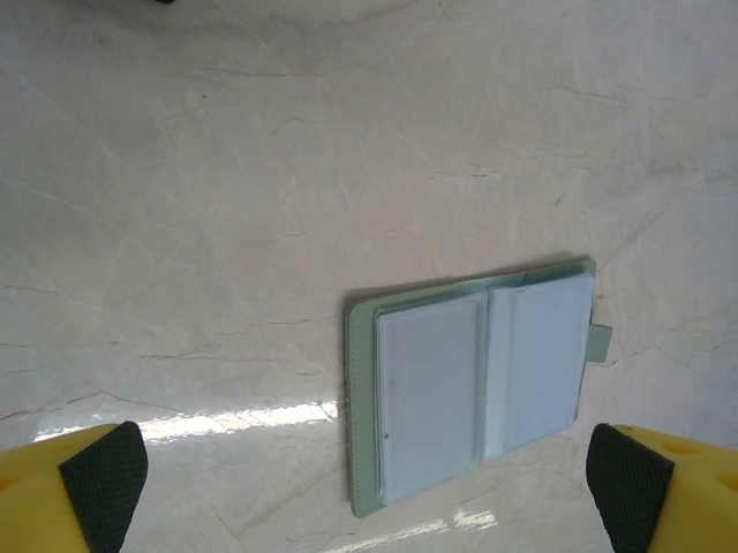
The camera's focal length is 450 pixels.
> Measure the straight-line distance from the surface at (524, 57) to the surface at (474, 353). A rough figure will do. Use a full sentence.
The segment joining the surface at (524, 57) and the surface at (474, 353) has a length of 14 cm.
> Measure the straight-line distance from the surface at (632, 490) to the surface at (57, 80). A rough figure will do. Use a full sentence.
The segment joining the surface at (632, 490) and the surface at (57, 80) has a length of 17 cm.
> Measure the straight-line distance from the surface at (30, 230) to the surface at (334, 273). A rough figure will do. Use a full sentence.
The segment joining the surface at (30, 230) and the surface at (334, 273) has a length of 10 cm.
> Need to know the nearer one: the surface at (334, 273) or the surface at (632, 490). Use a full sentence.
Depth-wise, of the surface at (334, 273) and the surface at (632, 490), the nearer is the surface at (632, 490).
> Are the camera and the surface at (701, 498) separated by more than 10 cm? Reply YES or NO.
NO.
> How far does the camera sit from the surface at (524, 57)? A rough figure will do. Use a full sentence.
The camera depth at the surface at (524, 57) is 20 cm.
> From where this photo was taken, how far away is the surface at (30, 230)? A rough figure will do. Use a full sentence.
From where the picture was taken, the surface at (30, 230) is about 13 cm away.
